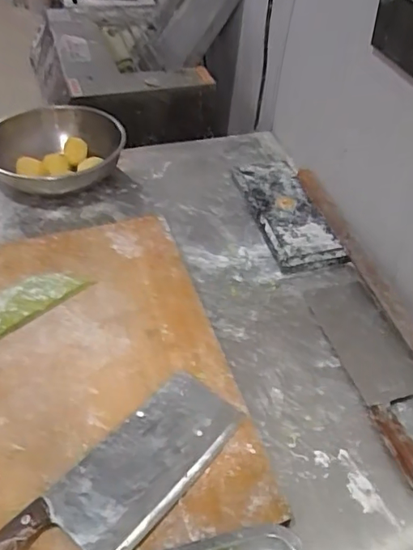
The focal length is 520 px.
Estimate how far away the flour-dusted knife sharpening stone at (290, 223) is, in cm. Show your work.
Endpoints: (258, 164), (317, 267)
Actual size ≈ 22.3 cm
Apparent size = √((317 − 258)² + (267 − 164)²) = 119 px
Distance = focal length × actual size / apparent size = 520 × 22.3 / 119 = 97.4 cm
